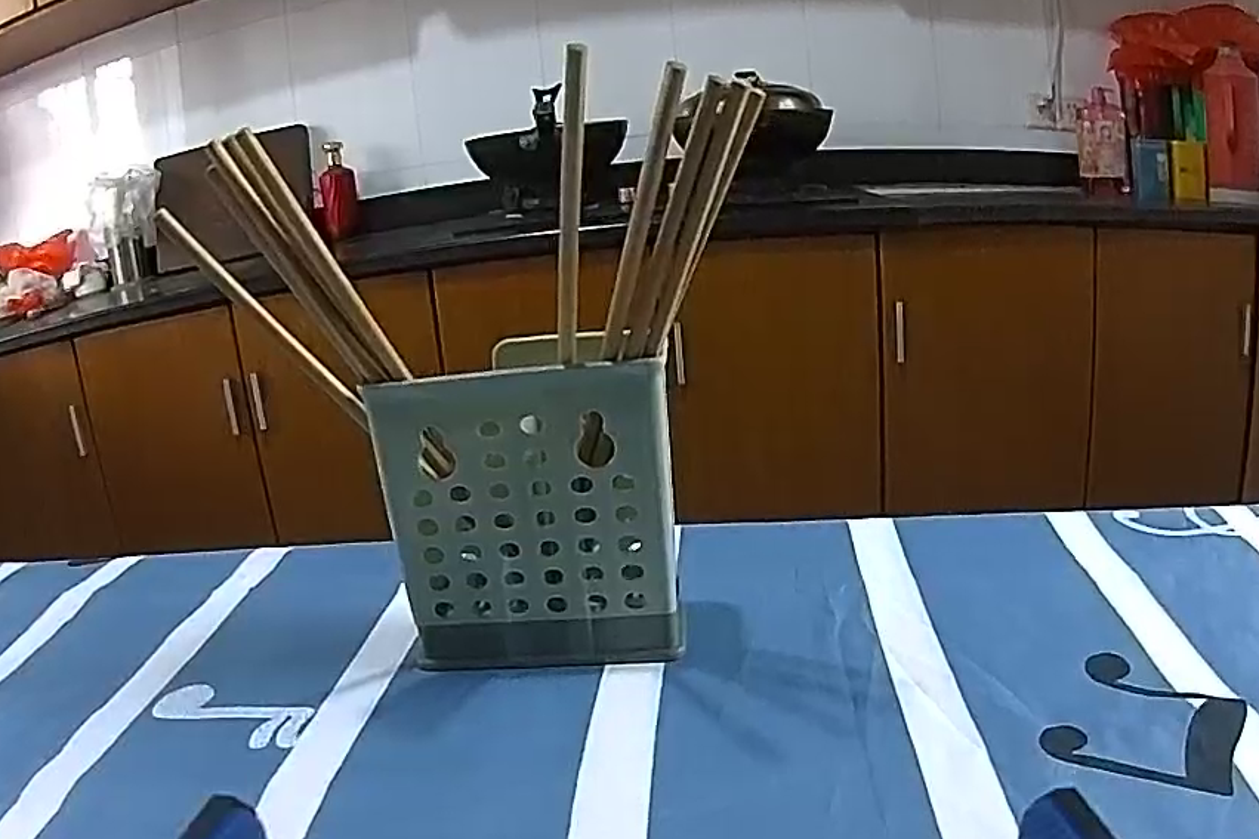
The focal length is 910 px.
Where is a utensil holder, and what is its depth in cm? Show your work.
Pixel: (539, 554)
Edge pixels: (509, 339), (532, 664)
Size in the image = √((532 − 509)² + (664 − 339)²) = 326 px
True size ≈ 15.4 cm
Distance = focal length × true size ÷ size in the image = 910 × 15.4 ÷ 326 = 43.0 cm
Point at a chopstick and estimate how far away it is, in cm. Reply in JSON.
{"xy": [636, 253], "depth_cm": 32.5}
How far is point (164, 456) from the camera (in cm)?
156.8
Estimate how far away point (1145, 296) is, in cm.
143.4
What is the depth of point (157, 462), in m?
1.571
